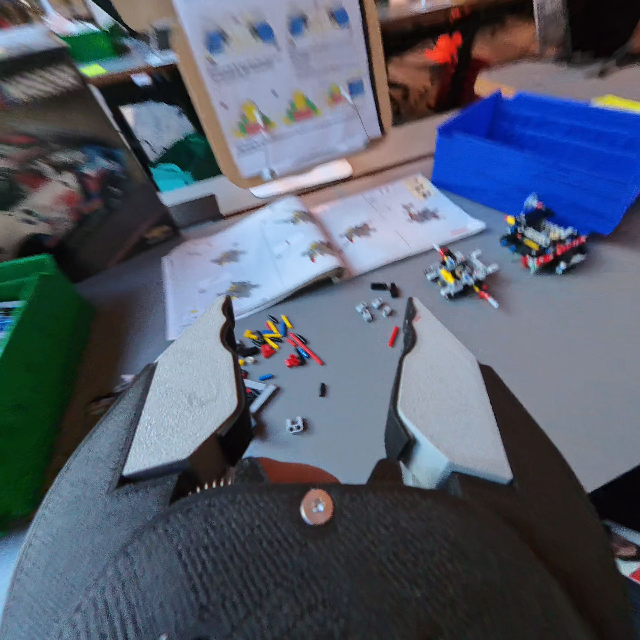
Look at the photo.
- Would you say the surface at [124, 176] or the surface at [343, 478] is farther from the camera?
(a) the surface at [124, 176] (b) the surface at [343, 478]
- (a)
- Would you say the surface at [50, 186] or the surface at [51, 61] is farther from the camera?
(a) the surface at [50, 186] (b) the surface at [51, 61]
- (a)
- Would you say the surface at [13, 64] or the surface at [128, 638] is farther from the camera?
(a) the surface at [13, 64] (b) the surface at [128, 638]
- (a)
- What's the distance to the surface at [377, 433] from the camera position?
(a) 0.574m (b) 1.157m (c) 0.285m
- (c)
